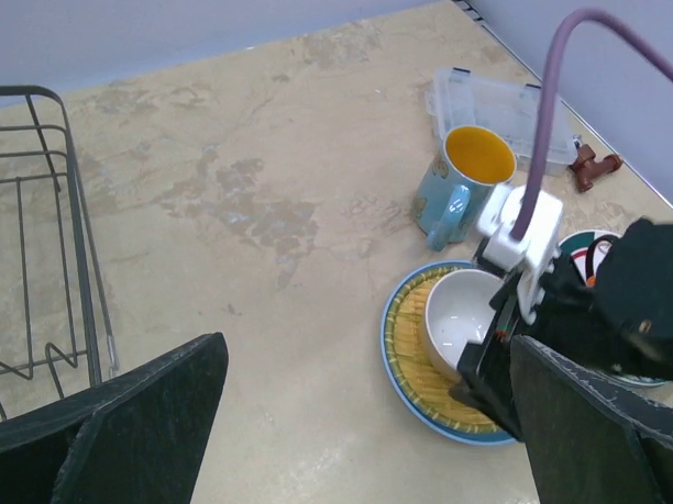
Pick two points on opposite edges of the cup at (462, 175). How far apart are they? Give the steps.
True size ≈ 13.4 cm
Endpoints: (422, 229), (495, 134)
Size in the image = √((495 − 422)² + (229 − 134)²) = 120 px
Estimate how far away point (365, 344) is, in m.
0.486
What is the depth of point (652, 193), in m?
0.734
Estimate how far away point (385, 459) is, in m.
0.436
